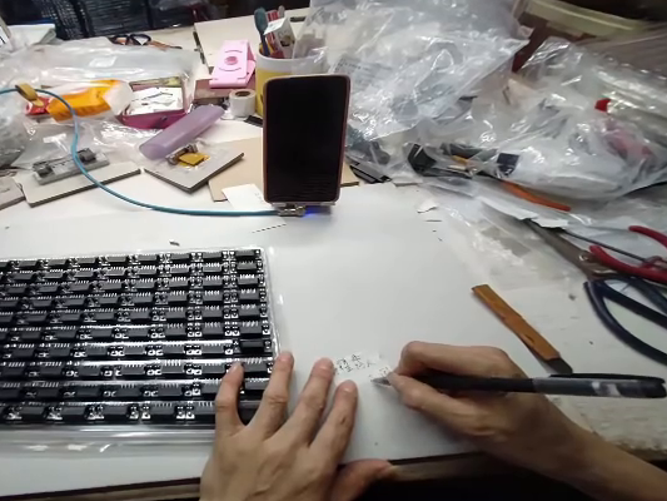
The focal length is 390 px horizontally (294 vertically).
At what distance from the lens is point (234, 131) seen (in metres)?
0.549

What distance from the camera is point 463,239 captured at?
0.451m

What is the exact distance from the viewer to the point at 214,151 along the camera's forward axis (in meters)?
0.504

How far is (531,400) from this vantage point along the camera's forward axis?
269mm

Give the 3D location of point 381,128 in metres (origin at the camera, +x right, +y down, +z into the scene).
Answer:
(0.051, -0.188, 0.476)

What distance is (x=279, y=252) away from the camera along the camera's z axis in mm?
401

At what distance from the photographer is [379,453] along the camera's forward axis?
0.293m

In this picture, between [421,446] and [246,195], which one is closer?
[421,446]

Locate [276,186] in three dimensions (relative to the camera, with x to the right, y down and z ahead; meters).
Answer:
(-0.061, -0.093, 0.418)

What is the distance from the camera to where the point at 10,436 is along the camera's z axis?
9.43 inches

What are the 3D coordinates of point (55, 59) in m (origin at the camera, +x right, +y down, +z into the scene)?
(-0.539, -0.515, 0.628)

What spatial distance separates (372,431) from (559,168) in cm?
37.3

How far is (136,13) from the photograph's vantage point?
6.431 feet

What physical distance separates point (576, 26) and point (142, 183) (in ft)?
2.075

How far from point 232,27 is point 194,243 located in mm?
892

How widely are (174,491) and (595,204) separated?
522 millimetres

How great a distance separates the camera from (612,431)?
1.133ft

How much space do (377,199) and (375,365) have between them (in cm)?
24.7

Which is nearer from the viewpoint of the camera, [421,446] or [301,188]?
[421,446]

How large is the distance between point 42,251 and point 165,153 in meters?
0.238
